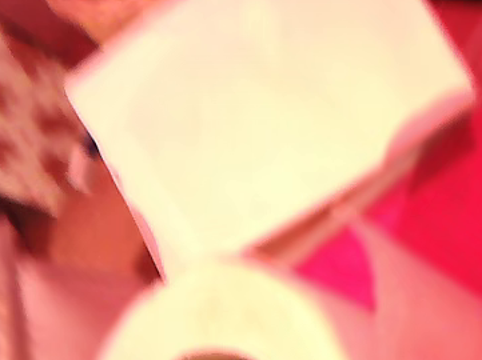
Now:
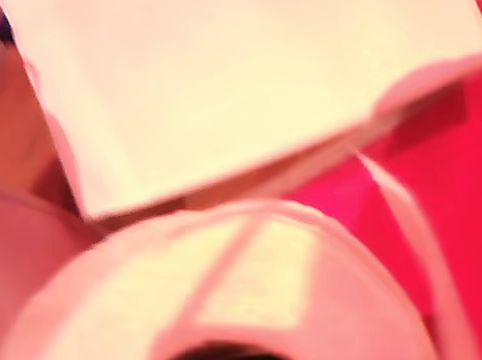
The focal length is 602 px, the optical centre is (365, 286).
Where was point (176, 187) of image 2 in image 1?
[232, 246]
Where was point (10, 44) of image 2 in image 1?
[98, 158]
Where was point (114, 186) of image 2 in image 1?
[184, 255]
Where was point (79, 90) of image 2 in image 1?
[150, 183]
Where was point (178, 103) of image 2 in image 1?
[225, 180]
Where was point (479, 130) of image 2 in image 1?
out of view
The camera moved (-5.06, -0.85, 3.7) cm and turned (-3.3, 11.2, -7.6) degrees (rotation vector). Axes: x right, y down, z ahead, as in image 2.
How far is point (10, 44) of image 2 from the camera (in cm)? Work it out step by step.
Match in image 1: (98, 158)
Lens distortion: small
With the camera's turn undone = (98, 158) rotated by (3.3, -11.2, 7.6) degrees = (-39, 57)
Shift in x = -39 - 10 = -49 px
Pixels from centre = -39 - 365 = -404 px
Depth = (focal length * move right - pixels from centre * move ahead) / shift = (602 * (-5.06) - (-404) * 3.7) / (-49) = (-3046.12 - (-1494.8)) / (-49) = -1551.32 / (-49) = 31.7 cm
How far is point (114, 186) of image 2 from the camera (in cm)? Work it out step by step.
Match in image 1: (184, 255)
Lens distortion: small
With the camera's turn undone = (184, 255) rotated by (3.3, -11.2, 7.6) degrees = (53, 182)
Shift in x = 53 - 114 = -61 px
Pixels from centre = 53 - 365 = -312 px
Depth = (focal length * move right - pixels from centre * move ahead) / shift = (602 * (-5.06) - (-312) * 3.7) / (-61) = (-3046.12 - (-1154.4)) / (-61) = -1891.72 / (-61) = 31.0 cm
